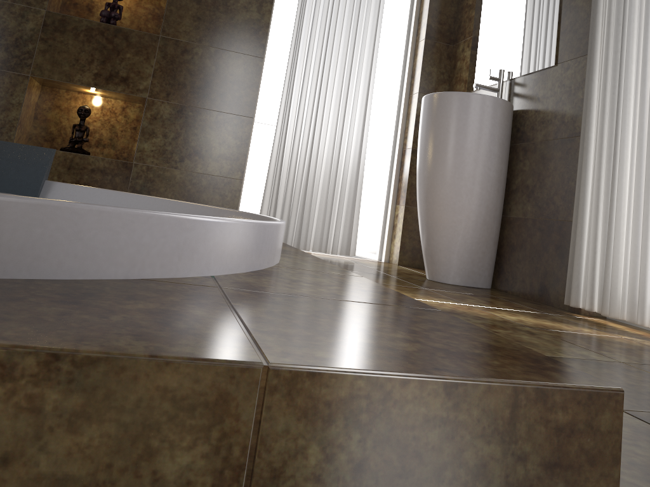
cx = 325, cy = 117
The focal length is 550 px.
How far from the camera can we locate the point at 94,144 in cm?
314

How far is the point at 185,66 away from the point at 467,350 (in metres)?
2.72

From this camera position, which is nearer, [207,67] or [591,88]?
[591,88]

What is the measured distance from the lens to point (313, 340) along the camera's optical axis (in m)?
0.51

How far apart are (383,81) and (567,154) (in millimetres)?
1702

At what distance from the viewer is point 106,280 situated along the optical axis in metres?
0.65

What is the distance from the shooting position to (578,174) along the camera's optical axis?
7.23ft

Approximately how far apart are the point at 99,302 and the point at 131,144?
2820 mm

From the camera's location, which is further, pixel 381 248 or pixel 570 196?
pixel 381 248

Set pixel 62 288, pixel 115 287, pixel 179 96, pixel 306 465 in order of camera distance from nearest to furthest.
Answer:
pixel 306 465 → pixel 62 288 → pixel 115 287 → pixel 179 96

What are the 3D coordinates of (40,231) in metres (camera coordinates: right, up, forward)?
(-0.31, -0.13, 0.60)

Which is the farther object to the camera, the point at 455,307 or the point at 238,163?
the point at 238,163

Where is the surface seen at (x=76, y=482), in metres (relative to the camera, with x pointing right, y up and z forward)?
(-0.17, -0.24, 0.37)

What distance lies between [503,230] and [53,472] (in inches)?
101

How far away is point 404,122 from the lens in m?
3.56

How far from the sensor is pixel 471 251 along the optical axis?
2560 mm

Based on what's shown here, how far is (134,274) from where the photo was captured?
27.4 inches

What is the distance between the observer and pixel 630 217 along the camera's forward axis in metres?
1.95

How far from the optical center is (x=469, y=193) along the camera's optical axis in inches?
100

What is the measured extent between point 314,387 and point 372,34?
3046 mm

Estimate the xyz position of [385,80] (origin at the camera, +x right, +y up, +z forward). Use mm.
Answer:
(427, 262, 3863)

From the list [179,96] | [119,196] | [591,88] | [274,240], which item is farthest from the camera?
[179,96]

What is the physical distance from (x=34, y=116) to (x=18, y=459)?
3072 millimetres
